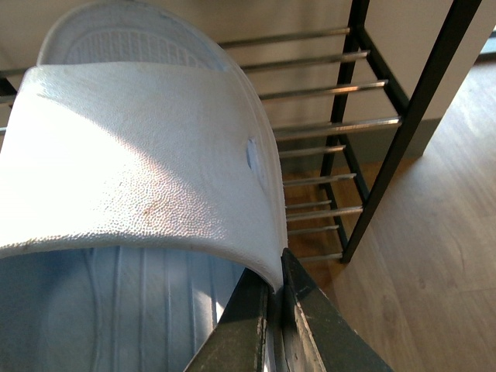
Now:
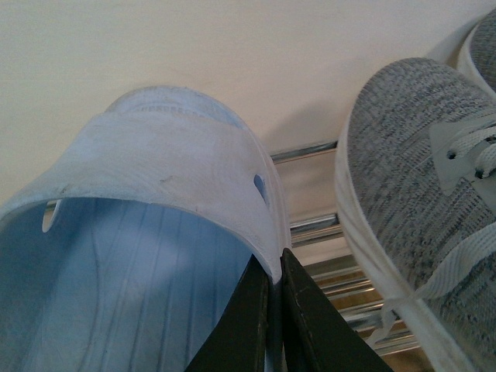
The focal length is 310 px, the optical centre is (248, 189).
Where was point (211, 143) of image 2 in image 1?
moved
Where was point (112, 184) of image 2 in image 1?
moved
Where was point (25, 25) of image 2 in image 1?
out of view
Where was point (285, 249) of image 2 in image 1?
on the gripper
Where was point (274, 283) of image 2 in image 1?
on the gripper
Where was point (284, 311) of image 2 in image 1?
on the gripper
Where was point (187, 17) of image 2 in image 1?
out of view
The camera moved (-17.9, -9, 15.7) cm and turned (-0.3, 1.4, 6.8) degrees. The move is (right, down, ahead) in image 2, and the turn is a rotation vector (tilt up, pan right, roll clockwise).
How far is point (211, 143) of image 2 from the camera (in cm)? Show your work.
Match in image 1: it moved, so can't triangulate
Depth ~ 10.4 cm
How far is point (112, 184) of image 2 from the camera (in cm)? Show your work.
Match in image 1: it moved, so can't triangulate
Depth ~ 7.2 cm
